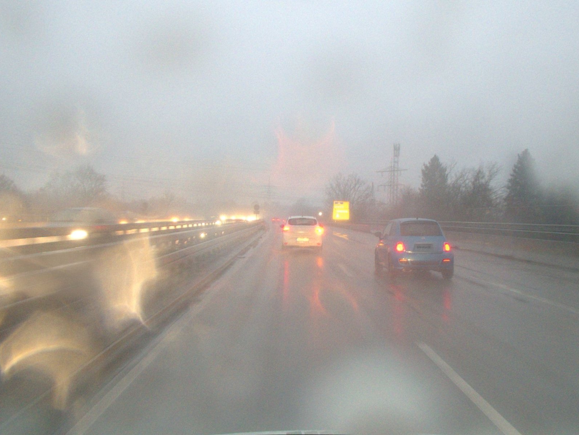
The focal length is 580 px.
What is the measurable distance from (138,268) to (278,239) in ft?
44.9

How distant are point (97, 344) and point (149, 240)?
11075 mm

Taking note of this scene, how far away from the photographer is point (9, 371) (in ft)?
17.2

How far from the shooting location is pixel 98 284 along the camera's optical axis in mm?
7306

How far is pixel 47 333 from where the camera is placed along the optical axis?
671 cm

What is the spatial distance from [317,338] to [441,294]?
698 cm

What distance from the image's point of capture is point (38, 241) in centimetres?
950

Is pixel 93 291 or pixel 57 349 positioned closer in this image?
pixel 57 349

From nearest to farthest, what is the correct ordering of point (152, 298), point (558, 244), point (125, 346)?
point (125, 346)
point (152, 298)
point (558, 244)

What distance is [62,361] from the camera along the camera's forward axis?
5.69 m

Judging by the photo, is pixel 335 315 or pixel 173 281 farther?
pixel 173 281

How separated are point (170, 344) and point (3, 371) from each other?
213cm

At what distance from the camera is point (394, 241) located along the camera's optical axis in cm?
1379

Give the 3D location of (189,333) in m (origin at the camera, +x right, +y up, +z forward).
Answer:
(-1.30, -1.43, 7.61)

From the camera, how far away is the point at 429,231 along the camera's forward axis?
1366cm

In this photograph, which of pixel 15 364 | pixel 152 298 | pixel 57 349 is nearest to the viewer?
pixel 15 364

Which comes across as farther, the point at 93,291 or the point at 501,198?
the point at 501,198

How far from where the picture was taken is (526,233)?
2683cm

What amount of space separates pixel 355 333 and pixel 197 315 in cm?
261

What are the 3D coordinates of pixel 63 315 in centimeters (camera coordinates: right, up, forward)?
(-234, -96, 612)

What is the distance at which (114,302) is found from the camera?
8999 millimetres

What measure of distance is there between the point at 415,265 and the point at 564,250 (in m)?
8.31

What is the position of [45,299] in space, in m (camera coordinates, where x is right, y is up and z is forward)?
(-2.37, -0.76, 5.74)
